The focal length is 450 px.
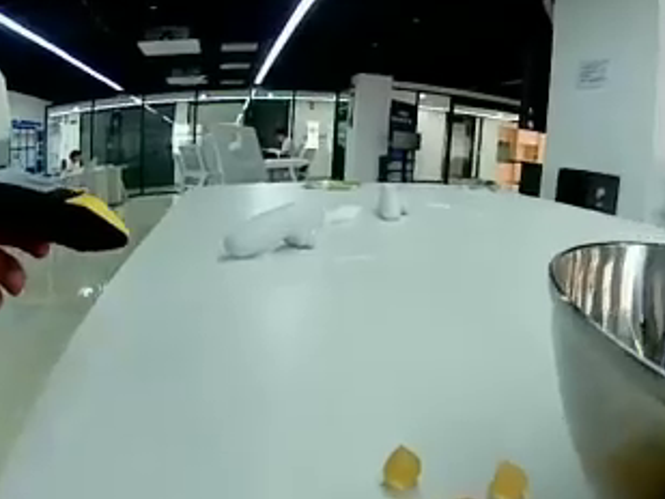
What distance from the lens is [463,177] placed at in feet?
19.893

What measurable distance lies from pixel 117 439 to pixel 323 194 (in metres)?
1.059

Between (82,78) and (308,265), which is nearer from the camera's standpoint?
(308,265)

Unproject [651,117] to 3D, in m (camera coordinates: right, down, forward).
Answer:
(1.891, -0.908, 2.223)

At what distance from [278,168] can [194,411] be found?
580.5cm

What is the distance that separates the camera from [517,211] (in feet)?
3.243

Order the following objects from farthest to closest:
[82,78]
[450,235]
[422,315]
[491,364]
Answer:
[82,78] > [450,235] > [422,315] > [491,364]

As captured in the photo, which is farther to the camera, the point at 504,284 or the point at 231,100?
the point at 231,100

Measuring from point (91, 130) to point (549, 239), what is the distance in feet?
24.190

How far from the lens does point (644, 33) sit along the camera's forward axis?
219.0cm

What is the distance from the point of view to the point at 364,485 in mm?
153

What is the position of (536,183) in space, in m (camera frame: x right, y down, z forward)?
(1.664, -0.587, 3.478)

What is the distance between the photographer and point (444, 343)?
0.282m

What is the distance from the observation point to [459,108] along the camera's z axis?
6.070 m

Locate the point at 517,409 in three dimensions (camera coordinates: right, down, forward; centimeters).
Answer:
(9.0, 7.8, 20.0)

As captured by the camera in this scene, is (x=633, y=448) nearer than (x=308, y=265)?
Yes

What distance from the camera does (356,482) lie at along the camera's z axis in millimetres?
154

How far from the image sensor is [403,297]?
37.2 centimetres

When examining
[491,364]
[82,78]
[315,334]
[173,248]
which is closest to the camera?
[491,364]

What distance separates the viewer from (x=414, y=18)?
15.666 ft

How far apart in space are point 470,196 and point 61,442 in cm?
125.1

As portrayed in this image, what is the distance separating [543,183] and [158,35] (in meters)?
5.184

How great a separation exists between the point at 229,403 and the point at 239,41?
21.581 ft
